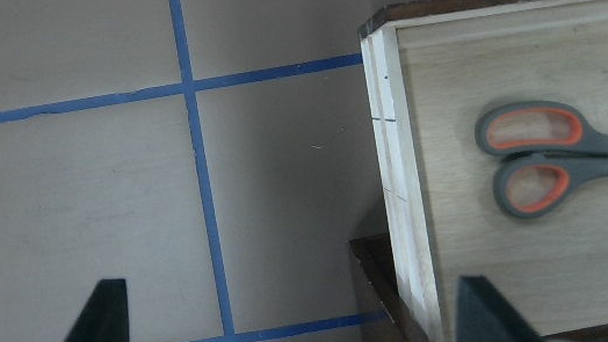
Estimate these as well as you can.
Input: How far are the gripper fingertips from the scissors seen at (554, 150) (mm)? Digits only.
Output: 279
